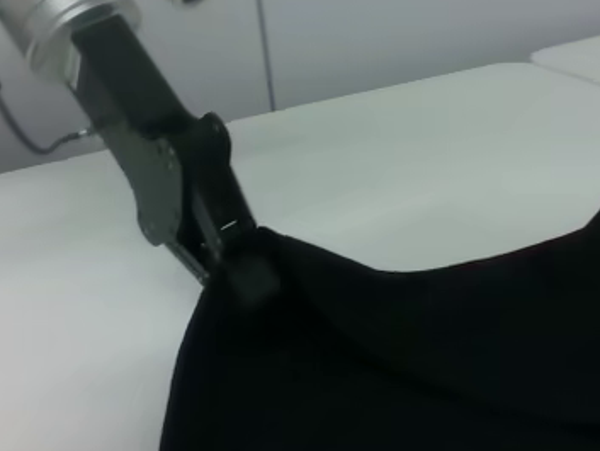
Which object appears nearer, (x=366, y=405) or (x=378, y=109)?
(x=366, y=405)

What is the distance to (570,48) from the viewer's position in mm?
869

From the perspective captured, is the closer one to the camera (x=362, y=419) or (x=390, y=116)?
(x=362, y=419)

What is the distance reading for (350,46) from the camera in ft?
2.78

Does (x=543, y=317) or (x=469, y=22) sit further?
(x=469, y=22)

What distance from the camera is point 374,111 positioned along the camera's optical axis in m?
0.76

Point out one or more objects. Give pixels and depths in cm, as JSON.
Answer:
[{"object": "shirt", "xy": [509, 433], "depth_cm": 36.9}]

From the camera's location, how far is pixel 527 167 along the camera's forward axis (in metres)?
0.62

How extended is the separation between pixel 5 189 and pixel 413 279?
1.084 ft

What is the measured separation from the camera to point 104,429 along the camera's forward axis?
408mm

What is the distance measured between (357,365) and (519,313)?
2.97 inches

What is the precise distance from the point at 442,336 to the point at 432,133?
0.951 feet

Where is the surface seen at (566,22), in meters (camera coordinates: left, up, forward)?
(-0.237, 0.180, 0.907)

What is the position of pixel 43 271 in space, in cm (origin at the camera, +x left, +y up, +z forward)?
(13.8, -2.5, 55.7)

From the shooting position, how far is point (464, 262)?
493 millimetres

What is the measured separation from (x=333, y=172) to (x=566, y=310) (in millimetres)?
238

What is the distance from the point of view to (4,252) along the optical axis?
587 millimetres

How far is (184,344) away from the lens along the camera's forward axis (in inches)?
17.84
